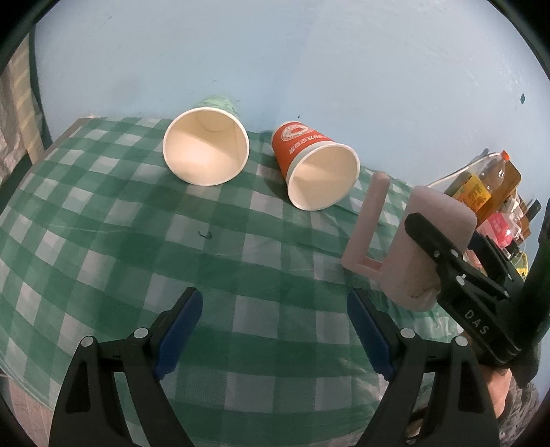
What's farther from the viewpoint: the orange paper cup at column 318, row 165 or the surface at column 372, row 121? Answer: the surface at column 372, row 121
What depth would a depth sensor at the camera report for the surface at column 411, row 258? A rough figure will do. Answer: 14 cm
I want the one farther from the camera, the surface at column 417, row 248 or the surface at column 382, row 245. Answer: the surface at column 382, row 245
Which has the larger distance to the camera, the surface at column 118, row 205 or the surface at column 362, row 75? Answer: the surface at column 362, row 75
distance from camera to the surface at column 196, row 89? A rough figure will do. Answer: 25 cm
